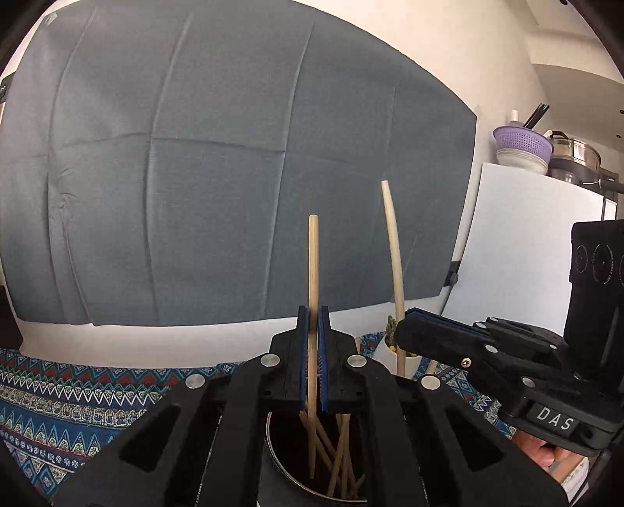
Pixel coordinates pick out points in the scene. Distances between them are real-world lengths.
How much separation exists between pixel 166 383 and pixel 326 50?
1.895 feet

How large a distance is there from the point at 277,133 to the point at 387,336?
13.85 inches

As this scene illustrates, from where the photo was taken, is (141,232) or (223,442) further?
(141,232)

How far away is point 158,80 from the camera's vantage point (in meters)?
0.219

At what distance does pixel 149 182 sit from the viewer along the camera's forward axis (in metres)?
0.270

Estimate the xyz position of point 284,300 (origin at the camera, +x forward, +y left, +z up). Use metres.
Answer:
(0.445, 0.051, -0.088)

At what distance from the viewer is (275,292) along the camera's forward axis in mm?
428

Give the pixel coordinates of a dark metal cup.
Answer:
[296, 484]

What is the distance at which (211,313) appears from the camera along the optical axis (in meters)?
0.387

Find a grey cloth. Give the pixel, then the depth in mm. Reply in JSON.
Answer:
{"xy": [234, 155], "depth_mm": 315}

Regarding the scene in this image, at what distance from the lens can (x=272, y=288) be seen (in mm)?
422

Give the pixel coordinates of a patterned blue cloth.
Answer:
(78, 393)

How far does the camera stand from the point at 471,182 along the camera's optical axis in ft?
2.033

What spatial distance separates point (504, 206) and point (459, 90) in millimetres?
378

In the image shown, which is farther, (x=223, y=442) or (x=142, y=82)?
(x=142, y=82)

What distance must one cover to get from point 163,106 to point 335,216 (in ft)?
1.113

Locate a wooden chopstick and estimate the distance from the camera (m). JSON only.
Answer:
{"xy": [313, 265], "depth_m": 0.148}

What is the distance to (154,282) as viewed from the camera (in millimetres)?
321

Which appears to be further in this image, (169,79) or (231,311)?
(231,311)

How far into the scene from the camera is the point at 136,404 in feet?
0.653

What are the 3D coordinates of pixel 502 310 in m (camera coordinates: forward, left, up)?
(0.565, -0.603, -0.178)
